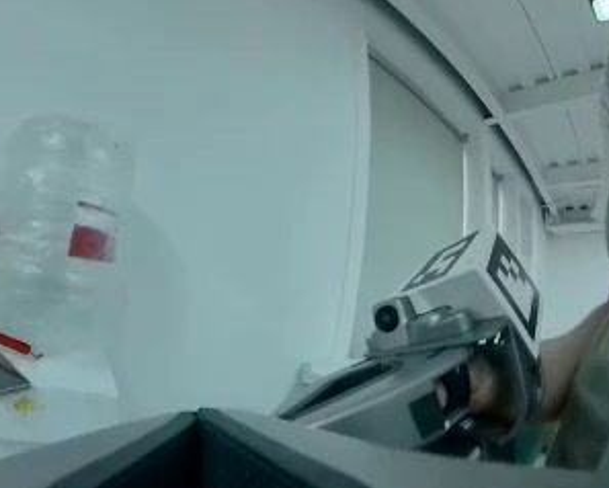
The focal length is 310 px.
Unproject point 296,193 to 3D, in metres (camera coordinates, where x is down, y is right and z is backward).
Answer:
(-0.184, -0.026, -1.154)

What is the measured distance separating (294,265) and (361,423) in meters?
1.010

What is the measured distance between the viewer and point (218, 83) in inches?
37.94

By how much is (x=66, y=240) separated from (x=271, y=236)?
71.1cm

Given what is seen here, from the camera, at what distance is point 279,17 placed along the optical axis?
1.188 meters

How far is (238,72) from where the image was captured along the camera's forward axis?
40.25 inches

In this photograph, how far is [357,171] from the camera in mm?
1409

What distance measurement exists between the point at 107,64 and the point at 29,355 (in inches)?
32.61

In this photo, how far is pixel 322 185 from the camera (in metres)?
1.252

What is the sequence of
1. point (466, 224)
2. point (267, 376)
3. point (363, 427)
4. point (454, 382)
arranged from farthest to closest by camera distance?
point (466, 224)
point (267, 376)
point (454, 382)
point (363, 427)

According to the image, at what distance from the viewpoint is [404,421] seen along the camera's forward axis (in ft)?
0.420

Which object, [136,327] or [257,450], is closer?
[257,450]

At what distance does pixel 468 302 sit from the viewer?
7.02 inches

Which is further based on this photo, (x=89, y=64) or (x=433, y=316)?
(x=89, y=64)

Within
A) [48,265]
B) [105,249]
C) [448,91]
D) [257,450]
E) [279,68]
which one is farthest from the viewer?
[448,91]

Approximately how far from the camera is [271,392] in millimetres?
1047

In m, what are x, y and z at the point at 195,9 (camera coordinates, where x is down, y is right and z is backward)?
(-0.858, -0.327, -0.924)

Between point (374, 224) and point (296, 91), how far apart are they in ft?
2.764

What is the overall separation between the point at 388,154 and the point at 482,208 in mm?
1278

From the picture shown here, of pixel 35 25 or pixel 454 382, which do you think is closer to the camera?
pixel 454 382

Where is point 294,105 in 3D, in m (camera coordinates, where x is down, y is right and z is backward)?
(-0.539, -0.020, -1.185)

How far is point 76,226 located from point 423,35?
8.063ft

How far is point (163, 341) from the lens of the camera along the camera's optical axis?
0.793m
